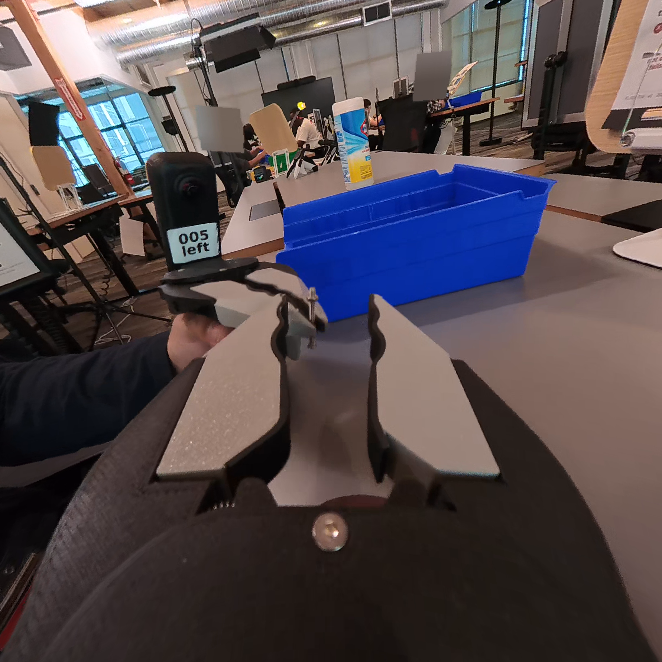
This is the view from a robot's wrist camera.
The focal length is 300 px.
the spot at pixel 40,253 to the blue bin at 408,254 dist:
0.76 m
camera-to-blue bin at 408,254 distance:
0.31 m
the spot at pixel 388,133 z distance from camera:
2.32 m
additional distance the spot at pixel 103,208 beyond the spot at pixel 35,315:
0.57 m
the spot at pixel 40,253 camera distance:
0.62 m
line length the spot at pixel 388,133 to the spot at pixel 497,145:
3.82 m
farther object (the spot at pixel 78,106 | the spot at pixel 74,183):
the spot at pixel 78,106
the spot at pixel 497,145 distance to camera:
4.94 m
